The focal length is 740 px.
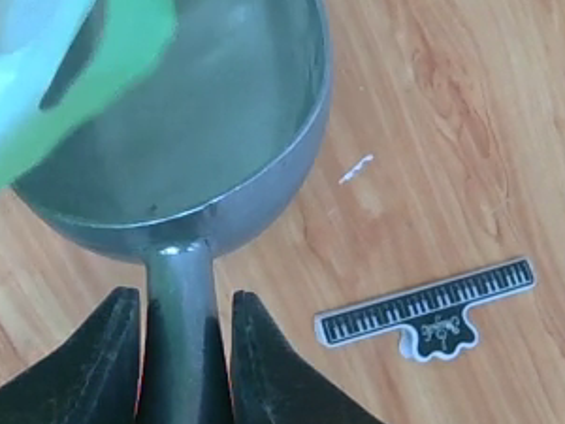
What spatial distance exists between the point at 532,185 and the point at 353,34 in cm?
15.6

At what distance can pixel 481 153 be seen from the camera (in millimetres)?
473

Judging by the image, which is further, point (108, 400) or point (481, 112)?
point (481, 112)

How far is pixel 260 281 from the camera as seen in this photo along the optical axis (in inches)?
17.28

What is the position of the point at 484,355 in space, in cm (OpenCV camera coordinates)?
(13.2, 9.4, 49.4)

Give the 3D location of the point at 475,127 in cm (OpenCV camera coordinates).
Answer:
(12.0, -5.3, 47.0)

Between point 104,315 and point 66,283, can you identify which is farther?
point 66,283

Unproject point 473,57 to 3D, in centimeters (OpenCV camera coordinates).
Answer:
(11.7, -9.5, 46.3)

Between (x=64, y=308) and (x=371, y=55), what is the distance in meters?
0.23

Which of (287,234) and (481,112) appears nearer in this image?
(287,234)

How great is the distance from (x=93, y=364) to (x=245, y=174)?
61 millimetres

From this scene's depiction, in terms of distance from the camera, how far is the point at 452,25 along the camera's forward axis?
456 mm

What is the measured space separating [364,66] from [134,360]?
34.3 centimetres

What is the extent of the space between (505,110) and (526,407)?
0.20m

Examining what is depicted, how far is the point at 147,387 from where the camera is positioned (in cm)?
12.3

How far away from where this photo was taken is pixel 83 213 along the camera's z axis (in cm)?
14.2

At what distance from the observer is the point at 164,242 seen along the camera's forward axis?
0.473 feet

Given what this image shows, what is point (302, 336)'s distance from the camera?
1.484ft

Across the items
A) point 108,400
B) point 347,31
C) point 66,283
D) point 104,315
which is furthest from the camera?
point 347,31

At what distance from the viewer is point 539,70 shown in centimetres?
47.8

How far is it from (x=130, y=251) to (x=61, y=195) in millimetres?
18

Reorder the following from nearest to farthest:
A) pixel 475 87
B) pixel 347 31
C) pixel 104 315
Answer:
pixel 104 315 < pixel 347 31 < pixel 475 87

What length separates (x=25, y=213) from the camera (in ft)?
1.28
